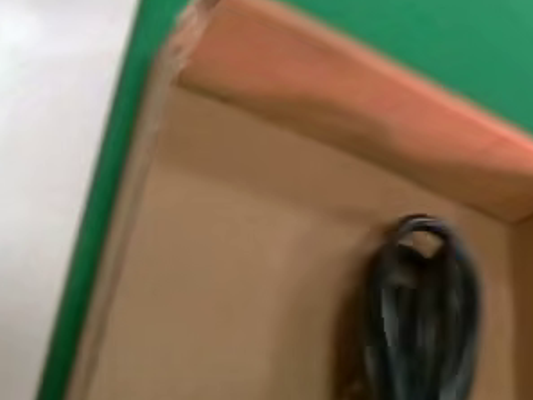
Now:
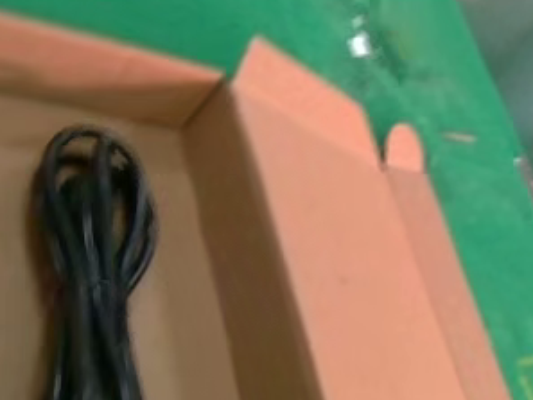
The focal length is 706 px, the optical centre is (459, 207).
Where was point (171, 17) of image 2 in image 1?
[519, 74]
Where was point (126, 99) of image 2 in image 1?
[472, 181]
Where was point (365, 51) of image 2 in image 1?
out of view
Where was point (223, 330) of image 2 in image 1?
out of view
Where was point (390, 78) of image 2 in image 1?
out of view
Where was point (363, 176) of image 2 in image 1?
out of view
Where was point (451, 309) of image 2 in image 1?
out of view
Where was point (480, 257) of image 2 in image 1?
out of view
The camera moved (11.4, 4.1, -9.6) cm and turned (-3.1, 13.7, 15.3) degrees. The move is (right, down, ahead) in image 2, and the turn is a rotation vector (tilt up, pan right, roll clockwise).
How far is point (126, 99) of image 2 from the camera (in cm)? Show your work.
Same point in image 1: (472, 181)
Lens distortion: small
Without the rotation = (472, 181) rotated by (3.1, -13.7, -15.3) degrees = (290, 162)
Disparity in x = 290 − 126 = 164 px
Pixels from centre = 290 − 459 = -169 px
Depth = (focal length × move right − pixels from centre × move ahead) / disparity = (706 × 11.4 − (-169) × (-9.6)) / 164 = (8048.4 − 1622.4) / 164 = 6426 / 164 = 39.2 cm
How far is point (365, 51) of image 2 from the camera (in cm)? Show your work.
Same point in image 1: out of view, so can't triangulate
Depth ≈ 63.4 cm
